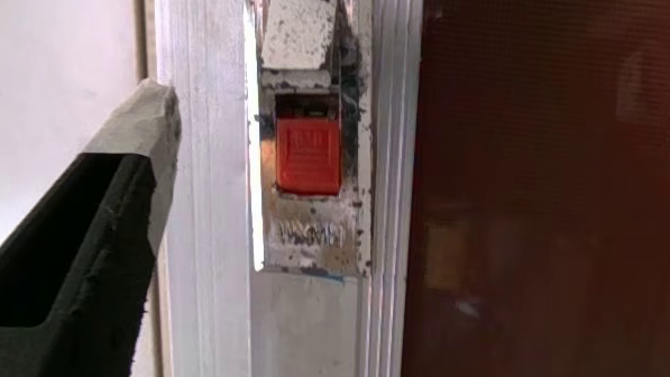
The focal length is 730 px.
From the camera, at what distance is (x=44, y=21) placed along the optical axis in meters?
0.43

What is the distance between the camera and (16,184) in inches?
18.45

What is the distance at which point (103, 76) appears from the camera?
43.1 cm

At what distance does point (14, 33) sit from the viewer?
0.43m
